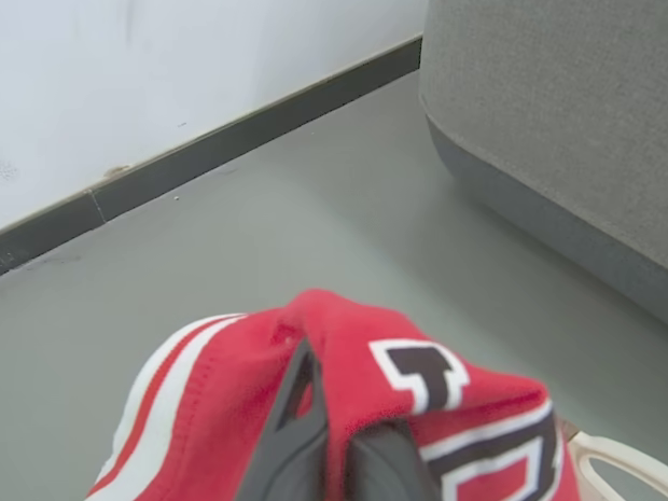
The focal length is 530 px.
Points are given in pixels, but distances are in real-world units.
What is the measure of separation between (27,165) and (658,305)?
624 millimetres

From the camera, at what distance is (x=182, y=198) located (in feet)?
2.187

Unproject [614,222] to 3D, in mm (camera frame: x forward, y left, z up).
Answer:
(390, -210, 21)

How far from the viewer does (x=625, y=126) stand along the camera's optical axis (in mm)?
357

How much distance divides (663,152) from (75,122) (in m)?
0.559

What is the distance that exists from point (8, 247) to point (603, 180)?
61.0cm

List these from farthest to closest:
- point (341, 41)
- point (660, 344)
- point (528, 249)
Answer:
point (341, 41), point (528, 249), point (660, 344)

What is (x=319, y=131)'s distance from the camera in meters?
0.758

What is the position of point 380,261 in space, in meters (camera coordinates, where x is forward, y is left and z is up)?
(0.590, -0.053, -0.012)

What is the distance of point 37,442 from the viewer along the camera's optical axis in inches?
17.65

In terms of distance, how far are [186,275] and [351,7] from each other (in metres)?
0.438

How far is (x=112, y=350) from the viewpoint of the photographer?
1.688ft

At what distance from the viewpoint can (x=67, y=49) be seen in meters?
0.545

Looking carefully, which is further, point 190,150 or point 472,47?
point 190,150

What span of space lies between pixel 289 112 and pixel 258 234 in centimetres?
21.9

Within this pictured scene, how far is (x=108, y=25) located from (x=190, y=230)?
224 millimetres

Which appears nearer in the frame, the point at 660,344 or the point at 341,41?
the point at 660,344

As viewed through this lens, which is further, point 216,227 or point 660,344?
point 216,227

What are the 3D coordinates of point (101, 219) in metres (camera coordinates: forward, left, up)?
(0.652, 0.284, 0.038)

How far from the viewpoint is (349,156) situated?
0.719 meters

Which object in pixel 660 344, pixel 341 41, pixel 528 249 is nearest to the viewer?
pixel 660 344

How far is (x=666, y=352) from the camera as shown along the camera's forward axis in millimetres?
465

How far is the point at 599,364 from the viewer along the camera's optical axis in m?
0.477
